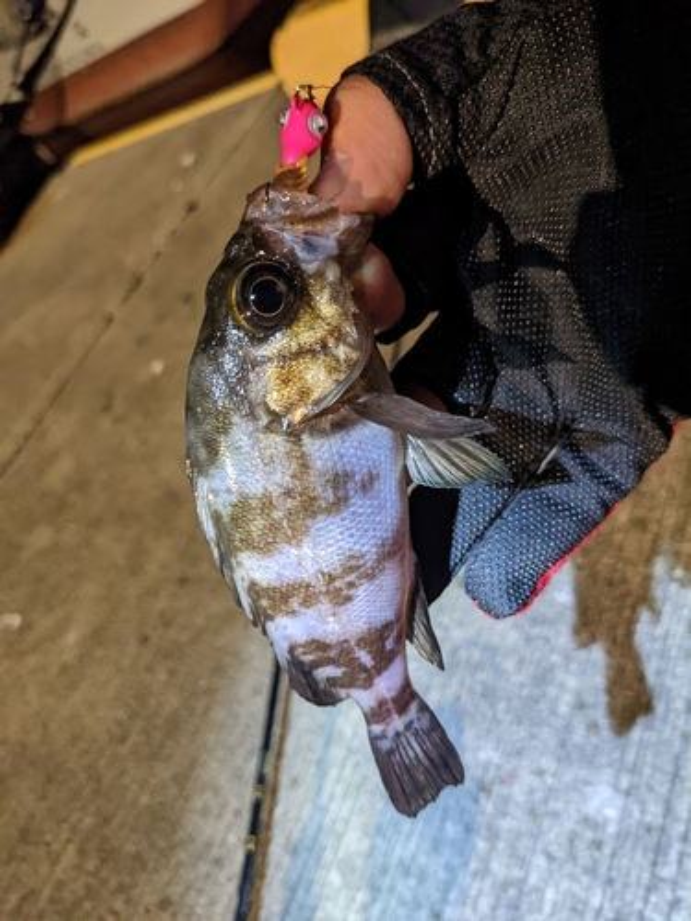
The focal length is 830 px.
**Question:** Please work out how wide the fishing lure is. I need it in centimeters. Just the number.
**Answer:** 1.0

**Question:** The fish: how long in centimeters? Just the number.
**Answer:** 15.3

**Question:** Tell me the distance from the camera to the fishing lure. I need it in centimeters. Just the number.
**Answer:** 20.4

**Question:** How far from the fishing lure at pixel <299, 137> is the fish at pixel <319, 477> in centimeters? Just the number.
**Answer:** 8.4

